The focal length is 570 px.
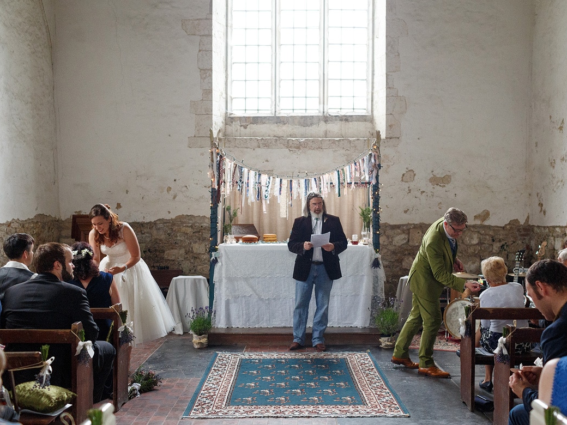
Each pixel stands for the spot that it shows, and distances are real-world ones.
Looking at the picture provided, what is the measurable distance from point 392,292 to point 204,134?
376 centimetres

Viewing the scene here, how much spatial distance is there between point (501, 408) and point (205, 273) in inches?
218

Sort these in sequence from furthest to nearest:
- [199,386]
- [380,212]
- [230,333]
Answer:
[380,212] → [230,333] → [199,386]

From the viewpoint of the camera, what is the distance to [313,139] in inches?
356

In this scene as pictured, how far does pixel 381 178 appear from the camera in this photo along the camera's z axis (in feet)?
28.7

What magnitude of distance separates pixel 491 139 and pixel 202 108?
4.45 metres

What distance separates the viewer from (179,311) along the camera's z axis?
25.2 ft

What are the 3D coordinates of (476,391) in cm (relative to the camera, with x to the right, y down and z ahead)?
(167, 154, 491)

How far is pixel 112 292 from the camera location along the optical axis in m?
4.85

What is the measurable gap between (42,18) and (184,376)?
5.88 meters

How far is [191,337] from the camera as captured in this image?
7.25 meters

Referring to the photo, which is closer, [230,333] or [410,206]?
[230,333]

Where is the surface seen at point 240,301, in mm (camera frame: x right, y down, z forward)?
(-535, 1107, 7164)

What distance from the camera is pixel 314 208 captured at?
21.5ft

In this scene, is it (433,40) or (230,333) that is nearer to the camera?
(230,333)

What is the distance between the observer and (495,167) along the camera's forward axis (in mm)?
8731

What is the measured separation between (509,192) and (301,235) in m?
3.95

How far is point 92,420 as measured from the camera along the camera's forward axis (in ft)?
5.99

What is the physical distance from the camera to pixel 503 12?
342 inches

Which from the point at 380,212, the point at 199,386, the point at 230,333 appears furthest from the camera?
the point at 380,212

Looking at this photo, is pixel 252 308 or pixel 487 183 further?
pixel 487 183

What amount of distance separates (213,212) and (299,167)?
2431 millimetres

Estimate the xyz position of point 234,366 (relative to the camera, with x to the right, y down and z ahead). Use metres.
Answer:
(-0.49, 1.54, 5.72)
